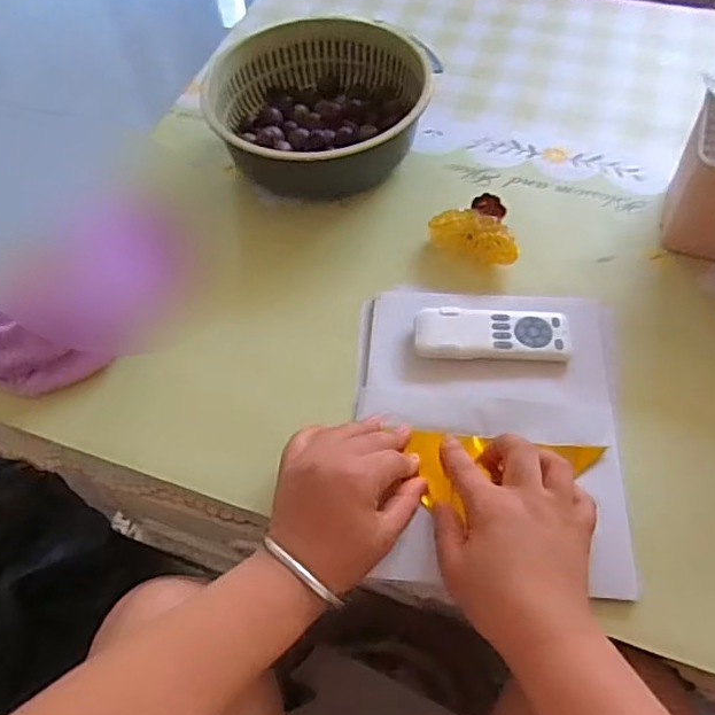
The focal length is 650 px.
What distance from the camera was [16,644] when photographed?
2.364 feet

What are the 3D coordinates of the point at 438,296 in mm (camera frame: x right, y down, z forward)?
(70, -52, 560)

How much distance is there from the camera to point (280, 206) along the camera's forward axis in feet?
2.16

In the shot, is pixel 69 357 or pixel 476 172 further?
pixel 476 172

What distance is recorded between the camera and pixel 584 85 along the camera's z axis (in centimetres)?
72.5

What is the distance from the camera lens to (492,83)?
0.74 m

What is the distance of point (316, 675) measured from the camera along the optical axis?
667 mm

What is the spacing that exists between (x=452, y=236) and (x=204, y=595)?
36.7 centimetres

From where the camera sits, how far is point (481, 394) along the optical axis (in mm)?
520

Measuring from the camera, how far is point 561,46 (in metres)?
0.79

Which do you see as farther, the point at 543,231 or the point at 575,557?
the point at 543,231

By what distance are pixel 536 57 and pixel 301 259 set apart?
1.346ft

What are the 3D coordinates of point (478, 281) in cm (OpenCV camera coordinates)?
(10.9, -6.9, 59.3)

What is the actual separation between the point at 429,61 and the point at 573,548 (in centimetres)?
48.5

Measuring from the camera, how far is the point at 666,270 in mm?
582

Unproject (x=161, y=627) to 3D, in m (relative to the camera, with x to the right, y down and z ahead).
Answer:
(-0.114, 0.156, 0.381)

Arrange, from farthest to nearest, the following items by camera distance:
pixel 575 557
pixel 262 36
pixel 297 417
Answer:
pixel 262 36 → pixel 297 417 → pixel 575 557

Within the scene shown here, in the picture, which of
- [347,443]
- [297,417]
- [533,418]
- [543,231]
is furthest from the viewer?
[543,231]

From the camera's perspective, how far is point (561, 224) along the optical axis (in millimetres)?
632

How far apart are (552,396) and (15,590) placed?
605 mm

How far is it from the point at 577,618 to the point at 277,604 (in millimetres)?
174

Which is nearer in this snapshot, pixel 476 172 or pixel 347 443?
pixel 347 443

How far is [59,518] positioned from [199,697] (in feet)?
1.73
